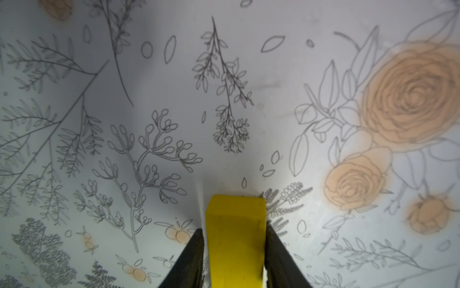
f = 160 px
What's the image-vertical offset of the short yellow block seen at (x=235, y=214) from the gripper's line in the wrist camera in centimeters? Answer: 2.3 cm up
